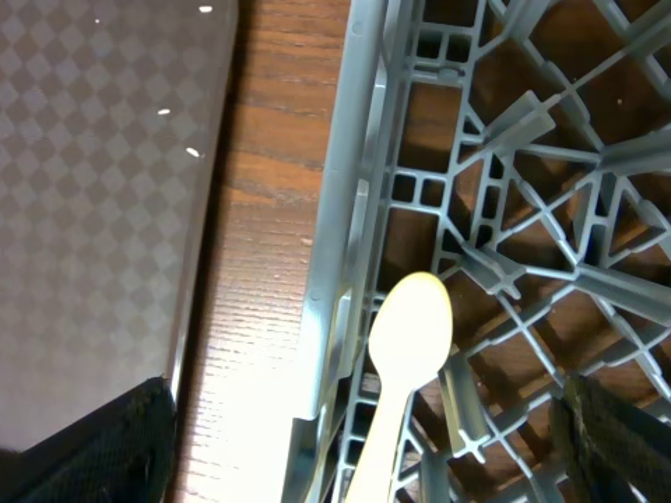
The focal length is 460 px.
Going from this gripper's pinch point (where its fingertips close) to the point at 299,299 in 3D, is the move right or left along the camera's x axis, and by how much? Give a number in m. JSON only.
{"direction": "left", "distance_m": 0.023}

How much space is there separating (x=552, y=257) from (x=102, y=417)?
0.20 meters

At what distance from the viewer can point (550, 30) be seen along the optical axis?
208mm

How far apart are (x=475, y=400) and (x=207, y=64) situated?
205 millimetres

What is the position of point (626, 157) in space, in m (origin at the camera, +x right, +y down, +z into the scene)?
(0.115, -0.037, 0.172)

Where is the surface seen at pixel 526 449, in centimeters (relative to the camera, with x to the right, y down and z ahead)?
(9.8, 10.2, 22.8)

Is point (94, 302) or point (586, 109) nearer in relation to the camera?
point (586, 109)

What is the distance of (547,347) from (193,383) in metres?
0.19

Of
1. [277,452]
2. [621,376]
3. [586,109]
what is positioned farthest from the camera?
[277,452]

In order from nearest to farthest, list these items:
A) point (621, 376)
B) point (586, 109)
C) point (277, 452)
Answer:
point (586, 109)
point (621, 376)
point (277, 452)

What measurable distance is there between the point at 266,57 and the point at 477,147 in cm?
11.7

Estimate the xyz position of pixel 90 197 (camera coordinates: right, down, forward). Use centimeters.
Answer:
(-13.5, -3.0, 25.5)

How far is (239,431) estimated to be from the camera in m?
0.26

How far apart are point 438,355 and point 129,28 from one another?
0.23 meters

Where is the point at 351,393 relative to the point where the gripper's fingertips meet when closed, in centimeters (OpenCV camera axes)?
(0.4, 3.6, 12.9)

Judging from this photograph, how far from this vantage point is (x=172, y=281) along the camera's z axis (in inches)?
9.88

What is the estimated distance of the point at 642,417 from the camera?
70mm

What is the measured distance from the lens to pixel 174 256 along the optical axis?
0.818 feet

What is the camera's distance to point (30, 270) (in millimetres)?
265

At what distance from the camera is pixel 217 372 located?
0.25 metres

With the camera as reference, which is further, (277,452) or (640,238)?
(277,452)

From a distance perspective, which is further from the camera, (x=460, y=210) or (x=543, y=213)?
(x=460, y=210)

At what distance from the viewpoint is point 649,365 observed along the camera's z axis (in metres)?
0.19

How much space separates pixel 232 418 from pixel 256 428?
1.4 centimetres

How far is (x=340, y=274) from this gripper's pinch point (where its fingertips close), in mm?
52

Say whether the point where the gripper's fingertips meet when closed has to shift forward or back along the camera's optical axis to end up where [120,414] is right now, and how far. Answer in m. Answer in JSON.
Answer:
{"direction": "back", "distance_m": 0.021}

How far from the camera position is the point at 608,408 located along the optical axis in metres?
0.07
